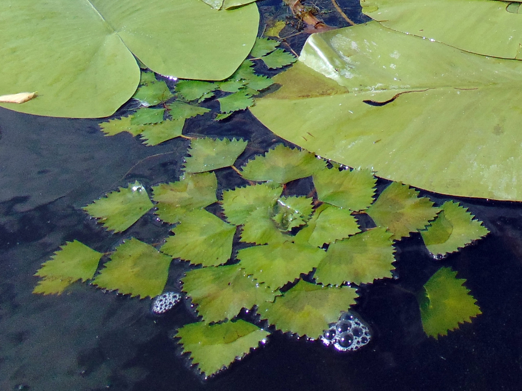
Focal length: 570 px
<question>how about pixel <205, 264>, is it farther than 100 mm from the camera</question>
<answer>Yes.</answer>
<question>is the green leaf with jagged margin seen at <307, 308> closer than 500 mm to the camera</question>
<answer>Yes.</answer>
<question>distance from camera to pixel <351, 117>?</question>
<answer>316 mm.</answer>
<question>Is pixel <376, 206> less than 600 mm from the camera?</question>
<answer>Yes.</answer>
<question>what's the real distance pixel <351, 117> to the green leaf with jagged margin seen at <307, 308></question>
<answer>118 mm.</answer>
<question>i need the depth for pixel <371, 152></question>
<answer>301 mm.</answer>
